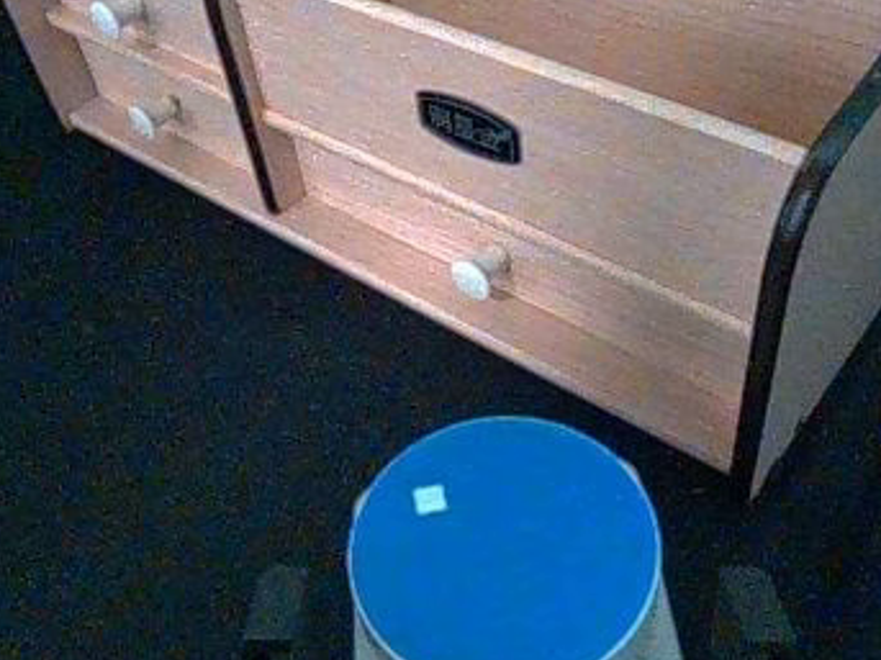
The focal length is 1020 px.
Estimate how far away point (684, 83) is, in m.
0.263
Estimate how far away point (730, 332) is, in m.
0.224
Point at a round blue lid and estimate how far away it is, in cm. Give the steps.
Pixel: (504, 550)
Edge pixels: (348, 558), (658, 558)
Apparent span = 658 - 348 = 310 px
Actual span ≈ 5.3 cm
Depth = focal length × actual span / apparent span = 1020 × 5.3 / 310 = 17.4 cm
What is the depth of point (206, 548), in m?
0.245
